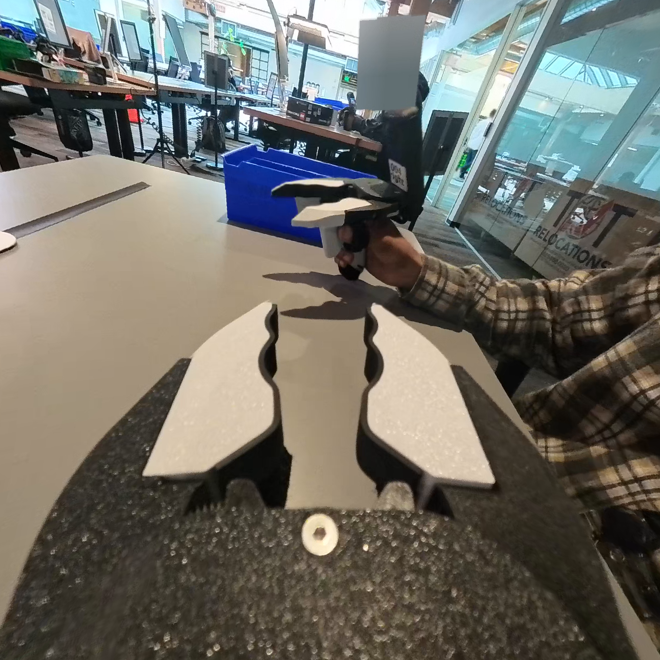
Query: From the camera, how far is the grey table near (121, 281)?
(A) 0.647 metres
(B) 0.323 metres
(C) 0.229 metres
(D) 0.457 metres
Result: (B)
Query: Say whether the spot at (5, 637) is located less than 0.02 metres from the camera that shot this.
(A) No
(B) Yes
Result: (A)
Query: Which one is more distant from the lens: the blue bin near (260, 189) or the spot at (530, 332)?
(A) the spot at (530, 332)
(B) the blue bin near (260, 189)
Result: (B)
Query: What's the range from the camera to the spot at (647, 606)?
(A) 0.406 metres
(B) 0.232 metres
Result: (B)
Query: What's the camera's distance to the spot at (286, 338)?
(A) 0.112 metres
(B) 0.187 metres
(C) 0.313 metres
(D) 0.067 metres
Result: (C)
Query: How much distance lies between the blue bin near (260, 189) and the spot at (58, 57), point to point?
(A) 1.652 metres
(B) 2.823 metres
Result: (B)
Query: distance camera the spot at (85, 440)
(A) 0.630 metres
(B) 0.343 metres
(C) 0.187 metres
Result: (C)
